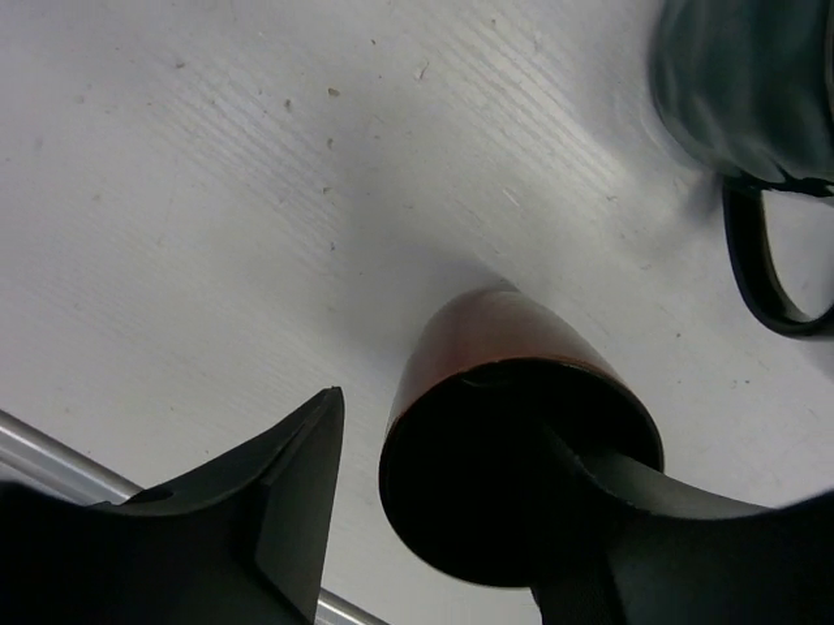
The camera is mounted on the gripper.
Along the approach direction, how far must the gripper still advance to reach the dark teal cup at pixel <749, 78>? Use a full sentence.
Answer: In the gripper's forward direction, the gap from the tips to the dark teal cup at pixel <749, 78> measures 0.029 metres.
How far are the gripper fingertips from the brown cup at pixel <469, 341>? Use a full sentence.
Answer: The brown cup at pixel <469, 341> lies roughly 0.031 metres from the fingertips.
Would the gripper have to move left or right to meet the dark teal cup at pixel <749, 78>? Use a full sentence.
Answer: Relative to the gripper, the dark teal cup at pixel <749, 78> is on the right.
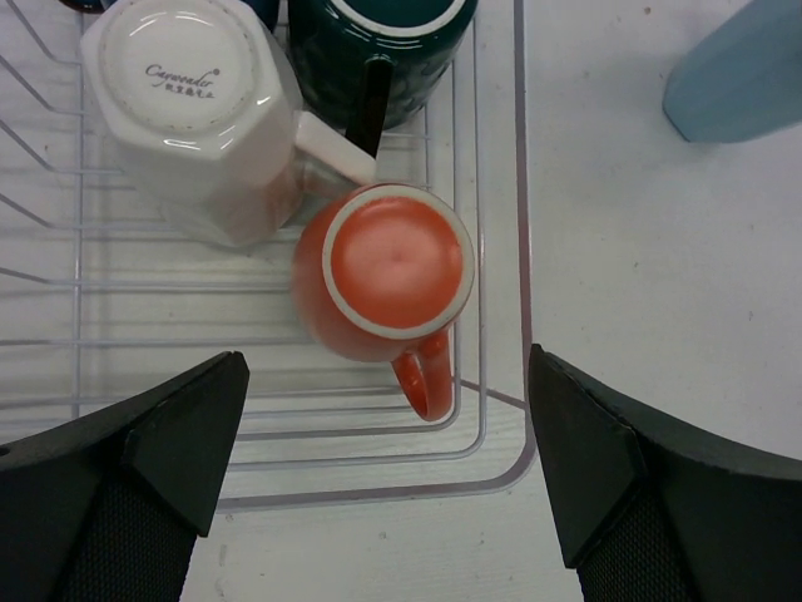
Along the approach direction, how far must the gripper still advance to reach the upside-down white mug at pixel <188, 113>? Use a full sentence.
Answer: In the gripper's forward direction, the gap from the tips to the upside-down white mug at pixel <188, 113> measures 0.069 metres.
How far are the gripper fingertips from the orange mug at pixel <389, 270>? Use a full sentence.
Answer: The orange mug at pixel <389, 270> lies roughly 0.045 metres from the fingertips.
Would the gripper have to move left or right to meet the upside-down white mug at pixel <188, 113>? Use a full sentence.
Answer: Relative to the gripper, the upside-down white mug at pixel <188, 113> is on the left.
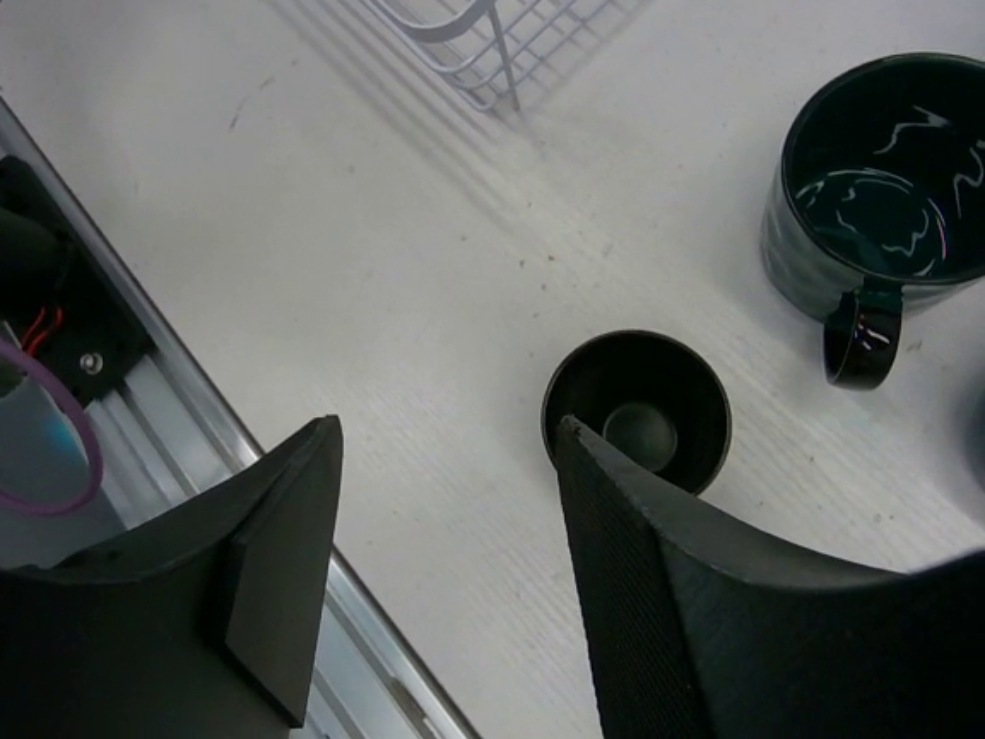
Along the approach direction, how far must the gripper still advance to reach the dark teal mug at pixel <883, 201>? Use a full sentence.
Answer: In the gripper's forward direction, the gap from the tips to the dark teal mug at pixel <883, 201> measures 0.161 metres.
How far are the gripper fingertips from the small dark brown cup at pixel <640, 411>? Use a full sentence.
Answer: The small dark brown cup at pixel <640, 411> lies roughly 0.189 metres from the fingertips.
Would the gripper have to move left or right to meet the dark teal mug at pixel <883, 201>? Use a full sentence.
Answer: Relative to the gripper, the dark teal mug at pixel <883, 201> is on the right.
